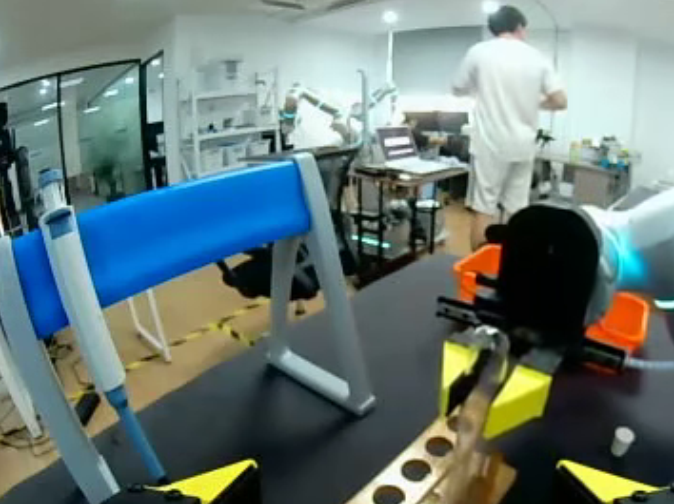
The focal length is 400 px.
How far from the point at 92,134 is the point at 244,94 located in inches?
88.18

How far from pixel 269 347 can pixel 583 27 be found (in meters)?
5.24

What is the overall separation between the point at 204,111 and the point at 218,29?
1.06 metres

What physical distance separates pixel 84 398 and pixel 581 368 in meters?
1.96

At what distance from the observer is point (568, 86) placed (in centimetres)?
408.8

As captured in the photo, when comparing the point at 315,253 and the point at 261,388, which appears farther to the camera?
the point at 261,388

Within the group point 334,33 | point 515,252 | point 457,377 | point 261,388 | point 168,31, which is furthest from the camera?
point 334,33

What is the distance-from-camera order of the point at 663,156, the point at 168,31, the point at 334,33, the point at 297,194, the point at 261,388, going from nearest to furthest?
the point at 297,194 < the point at 261,388 < the point at 663,156 < the point at 168,31 < the point at 334,33

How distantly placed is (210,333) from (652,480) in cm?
213.7

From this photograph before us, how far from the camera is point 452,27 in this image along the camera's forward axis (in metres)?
4.92

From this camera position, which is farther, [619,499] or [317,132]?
[317,132]

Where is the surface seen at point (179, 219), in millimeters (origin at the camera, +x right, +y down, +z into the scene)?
(-122, -28, 299)

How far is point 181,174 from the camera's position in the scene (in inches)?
183.58

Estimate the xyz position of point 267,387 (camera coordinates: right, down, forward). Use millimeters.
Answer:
(-90, 165, 480)

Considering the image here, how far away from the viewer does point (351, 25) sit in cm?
523.5

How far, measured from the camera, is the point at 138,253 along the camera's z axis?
0.900 ft

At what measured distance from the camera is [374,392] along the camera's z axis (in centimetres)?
45.7

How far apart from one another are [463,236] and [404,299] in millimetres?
2787

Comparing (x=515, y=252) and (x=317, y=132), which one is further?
(x=317, y=132)

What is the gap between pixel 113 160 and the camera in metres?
5.00

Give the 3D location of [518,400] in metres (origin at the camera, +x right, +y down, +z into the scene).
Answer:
(0.086, 0.069, 0.168)

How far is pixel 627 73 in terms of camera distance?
351.5cm

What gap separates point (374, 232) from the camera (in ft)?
8.97
